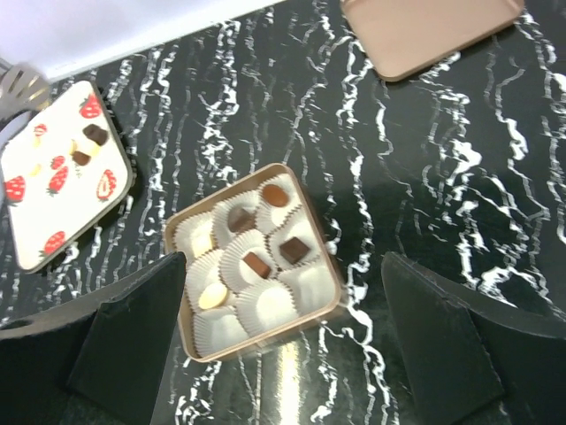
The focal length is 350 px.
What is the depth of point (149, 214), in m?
0.537
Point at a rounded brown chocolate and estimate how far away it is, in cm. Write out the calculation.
Pixel: (274, 195)
Edge pixels: (265, 186), (284, 206)
Size in the image = √((284 - 265)² + (206 - 186)²) = 28 px
Real size ≈ 3.5 cm
Depth = focal length × real size / size in the image = 350 × 3.5 / 28 = 43.8 cm
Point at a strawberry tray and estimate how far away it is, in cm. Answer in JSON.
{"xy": [65, 166], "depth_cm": 65.1}
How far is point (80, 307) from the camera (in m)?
0.086
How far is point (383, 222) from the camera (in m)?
0.402
